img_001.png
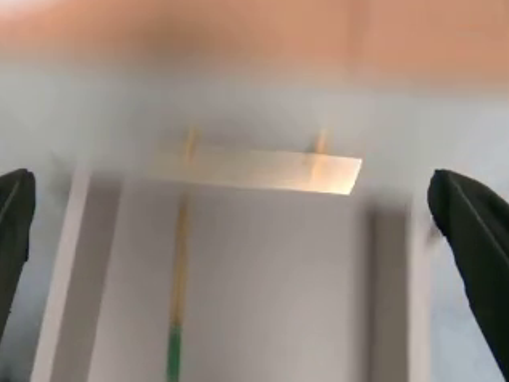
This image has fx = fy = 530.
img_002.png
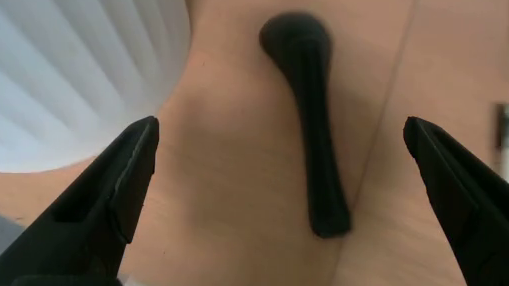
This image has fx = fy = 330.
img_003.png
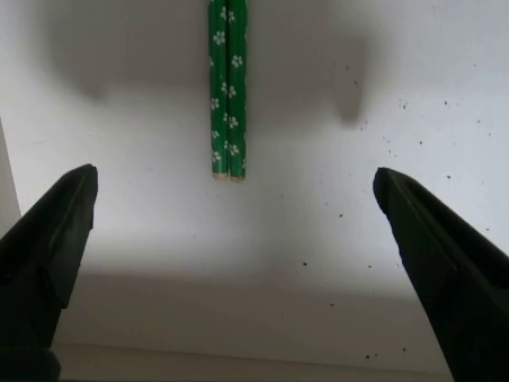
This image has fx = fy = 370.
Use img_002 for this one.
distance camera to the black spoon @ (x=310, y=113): 17.9 centimeters
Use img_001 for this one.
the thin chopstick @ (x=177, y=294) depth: 62.2 centimeters
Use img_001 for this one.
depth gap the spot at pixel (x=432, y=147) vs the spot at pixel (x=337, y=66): 8.0 centimeters
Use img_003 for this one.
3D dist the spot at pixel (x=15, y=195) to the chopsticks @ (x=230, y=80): 11.6 centimeters
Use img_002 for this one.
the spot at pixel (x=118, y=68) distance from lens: 15.8 centimeters
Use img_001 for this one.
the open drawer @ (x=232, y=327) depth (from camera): 61.3 centimeters
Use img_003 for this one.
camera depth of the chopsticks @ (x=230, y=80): 14.4 centimeters
